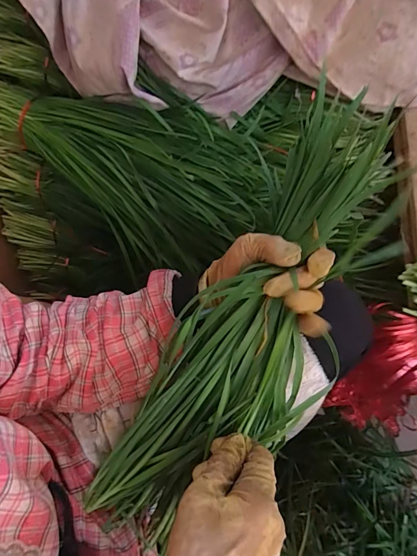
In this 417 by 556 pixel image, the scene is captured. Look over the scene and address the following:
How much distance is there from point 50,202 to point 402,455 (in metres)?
0.801

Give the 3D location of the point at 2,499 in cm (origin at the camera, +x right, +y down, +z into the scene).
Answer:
(-13.6, 14.6, 21.6)

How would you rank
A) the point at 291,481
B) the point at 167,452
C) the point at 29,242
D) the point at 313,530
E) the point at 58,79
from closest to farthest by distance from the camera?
the point at 167,452 < the point at 313,530 < the point at 291,481 < the point at 58,79 < the point at 29,242

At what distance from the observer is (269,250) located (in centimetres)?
28.6

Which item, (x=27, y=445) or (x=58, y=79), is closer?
(x=27, y=445)

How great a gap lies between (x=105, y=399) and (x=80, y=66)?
450 millimetres

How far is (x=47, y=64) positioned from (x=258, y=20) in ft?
1.126

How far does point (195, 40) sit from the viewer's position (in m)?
0.474

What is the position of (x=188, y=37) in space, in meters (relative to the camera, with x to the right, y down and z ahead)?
(-0.027, -0.309, 0.477)

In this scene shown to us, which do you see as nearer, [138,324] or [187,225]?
[138,324]

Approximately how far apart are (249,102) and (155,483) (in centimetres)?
50.7

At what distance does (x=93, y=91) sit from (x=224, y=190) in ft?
0.798

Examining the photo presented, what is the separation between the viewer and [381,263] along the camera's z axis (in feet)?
1.892

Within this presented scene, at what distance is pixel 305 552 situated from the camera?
17.15 inches

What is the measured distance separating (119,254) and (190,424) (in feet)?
1.293

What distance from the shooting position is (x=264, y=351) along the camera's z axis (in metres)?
0.288

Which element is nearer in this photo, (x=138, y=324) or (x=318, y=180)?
(x=318, y=180)

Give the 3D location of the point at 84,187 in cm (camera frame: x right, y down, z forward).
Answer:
(-19.1, -13.7, 54.6)

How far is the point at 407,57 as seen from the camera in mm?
482

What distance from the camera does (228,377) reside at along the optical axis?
0.943 feet

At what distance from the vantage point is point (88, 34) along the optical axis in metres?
0.477

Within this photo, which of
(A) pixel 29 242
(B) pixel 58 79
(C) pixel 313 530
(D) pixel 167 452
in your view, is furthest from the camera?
(A) pixel 29 242

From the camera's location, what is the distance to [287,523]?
0.459 meters
